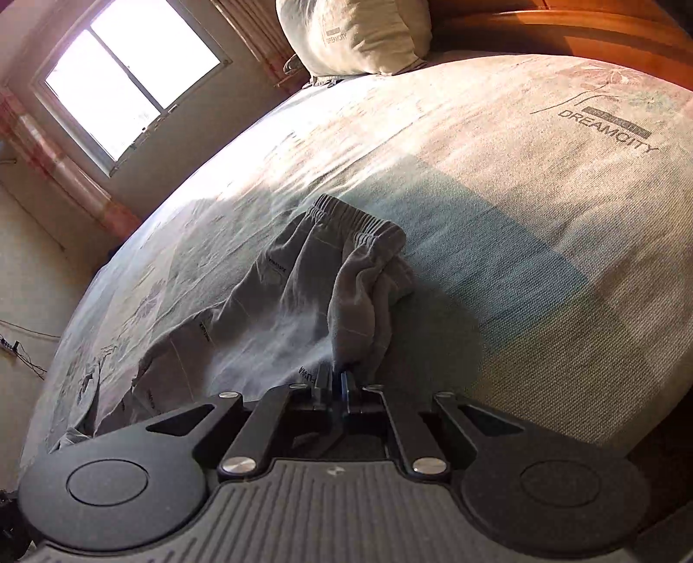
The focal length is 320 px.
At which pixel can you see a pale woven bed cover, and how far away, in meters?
(520, 217), 0.175 meters

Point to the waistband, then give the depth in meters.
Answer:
(347, 217), 0.213 meters

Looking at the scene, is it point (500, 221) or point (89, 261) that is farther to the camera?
point (89, 261)

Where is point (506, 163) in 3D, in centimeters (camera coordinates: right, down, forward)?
(13.2, -10.4, 21.0)

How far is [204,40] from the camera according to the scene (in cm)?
173.6

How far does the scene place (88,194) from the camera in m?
1.994

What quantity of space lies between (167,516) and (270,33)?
258.0 cm

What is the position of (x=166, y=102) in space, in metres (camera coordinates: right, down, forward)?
(-1.388, -1.592, 2.012)

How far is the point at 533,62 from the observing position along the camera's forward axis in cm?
29.7

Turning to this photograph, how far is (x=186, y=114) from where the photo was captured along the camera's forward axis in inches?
80.45

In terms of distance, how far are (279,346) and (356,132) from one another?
1.212 feet

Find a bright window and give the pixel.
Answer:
[126, 74]

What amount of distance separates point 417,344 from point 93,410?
53.4 cm

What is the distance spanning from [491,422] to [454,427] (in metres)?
0.011

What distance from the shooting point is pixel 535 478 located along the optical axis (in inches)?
1.86

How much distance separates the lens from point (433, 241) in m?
0.210

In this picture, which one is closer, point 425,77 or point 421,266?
point 421,266

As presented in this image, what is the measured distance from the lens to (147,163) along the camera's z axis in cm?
217.2

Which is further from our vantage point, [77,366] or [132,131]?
[132,131]

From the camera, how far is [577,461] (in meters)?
0.048
